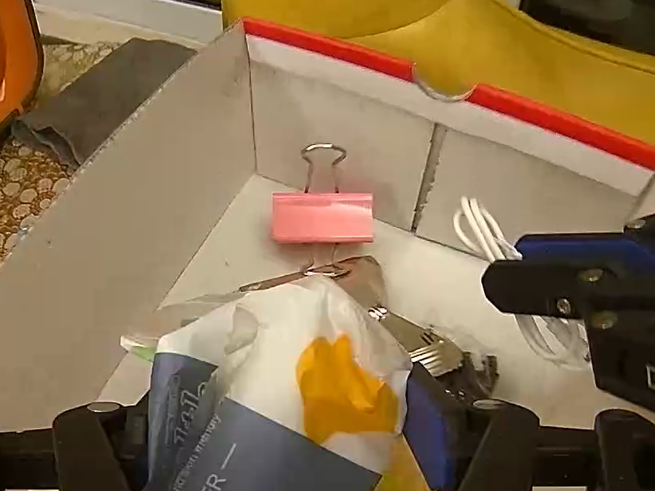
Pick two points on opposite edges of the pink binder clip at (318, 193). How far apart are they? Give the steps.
True size ~ 4.8 cm
Endpoints: (274, 193), (370, 193)
Apparent size = 370 - 274 = 96 px
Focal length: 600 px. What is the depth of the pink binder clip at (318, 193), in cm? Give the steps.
Distance from the camera = focal length * true size / apparent size = 600 * 4.8 / 96 = 30.0 cm
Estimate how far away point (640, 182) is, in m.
0.23
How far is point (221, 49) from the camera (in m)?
0.27
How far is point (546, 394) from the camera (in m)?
0.27
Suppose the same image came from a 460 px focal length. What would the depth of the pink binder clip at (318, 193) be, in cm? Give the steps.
Distance from the camera = focal length * true size / apparent size = 460 * 4.8 / 96 = 23.0 cm
